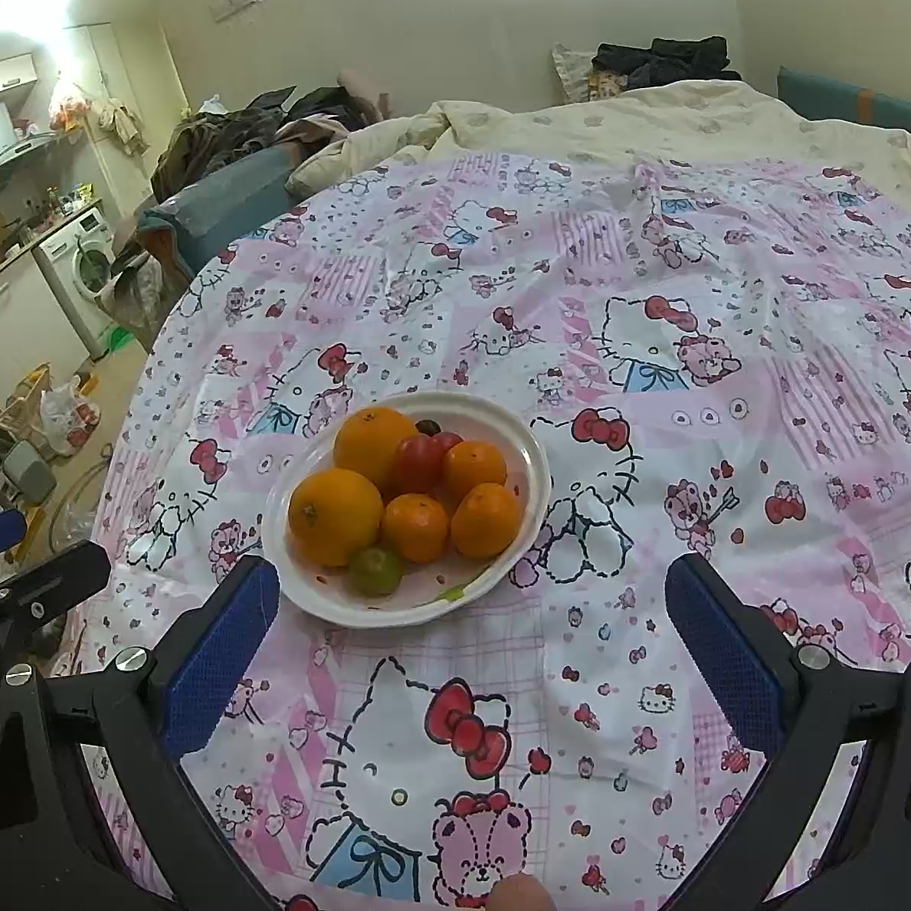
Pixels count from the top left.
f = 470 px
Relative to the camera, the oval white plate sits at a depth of 27.1 cm.
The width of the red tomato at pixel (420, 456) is 3.1 cm.
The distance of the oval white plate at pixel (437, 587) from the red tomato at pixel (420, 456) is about 8.2 cm.
